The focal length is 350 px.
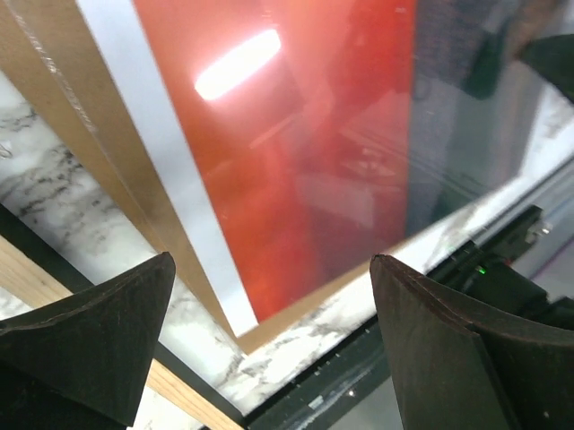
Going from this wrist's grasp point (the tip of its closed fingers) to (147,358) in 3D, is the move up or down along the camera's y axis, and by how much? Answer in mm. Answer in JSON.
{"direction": "down", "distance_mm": 29}

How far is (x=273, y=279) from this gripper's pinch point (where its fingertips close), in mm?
82

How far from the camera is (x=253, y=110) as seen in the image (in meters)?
0.16

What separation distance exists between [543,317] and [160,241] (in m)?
0.32

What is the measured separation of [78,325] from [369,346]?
0.33 m

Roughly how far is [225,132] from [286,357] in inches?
8.13

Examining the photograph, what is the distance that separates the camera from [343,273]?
10.45 inches

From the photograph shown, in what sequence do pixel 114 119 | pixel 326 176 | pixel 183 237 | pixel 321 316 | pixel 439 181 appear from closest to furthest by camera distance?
pixel 114 119
pixel 183 237
pixel 326 176
pixel 439 181
pixel 321 316

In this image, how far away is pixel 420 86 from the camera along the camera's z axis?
0.20m

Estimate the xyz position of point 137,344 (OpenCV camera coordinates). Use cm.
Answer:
(-4.8, 4.0, 11.1)

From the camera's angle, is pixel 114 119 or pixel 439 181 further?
pixel 439 181

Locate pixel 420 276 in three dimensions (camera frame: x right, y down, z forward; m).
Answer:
(0.043, 0.019, 0.115)

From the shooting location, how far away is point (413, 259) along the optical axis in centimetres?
31.1

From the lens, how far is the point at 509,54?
0.23 meters

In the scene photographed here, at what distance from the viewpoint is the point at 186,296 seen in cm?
20.2

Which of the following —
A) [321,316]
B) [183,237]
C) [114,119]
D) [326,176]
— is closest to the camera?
[114,119]

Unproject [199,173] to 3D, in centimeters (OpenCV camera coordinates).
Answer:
(-4.2, -2.2, 16.4)

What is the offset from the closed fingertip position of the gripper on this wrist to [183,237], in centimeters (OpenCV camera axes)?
(-4.8, -0.9, 2.9)

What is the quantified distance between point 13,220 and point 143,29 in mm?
91

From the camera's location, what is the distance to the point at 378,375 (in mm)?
399

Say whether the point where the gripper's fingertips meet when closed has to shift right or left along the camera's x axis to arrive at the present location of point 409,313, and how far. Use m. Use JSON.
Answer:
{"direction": "right", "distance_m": 0.042}

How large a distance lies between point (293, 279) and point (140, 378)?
13.6 cm

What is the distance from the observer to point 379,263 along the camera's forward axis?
13.5cm

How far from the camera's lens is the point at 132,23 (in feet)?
0.40

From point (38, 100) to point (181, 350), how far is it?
166 millimetres

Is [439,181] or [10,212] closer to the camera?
[10,212]

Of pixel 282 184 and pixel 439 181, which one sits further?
pixel 439 181
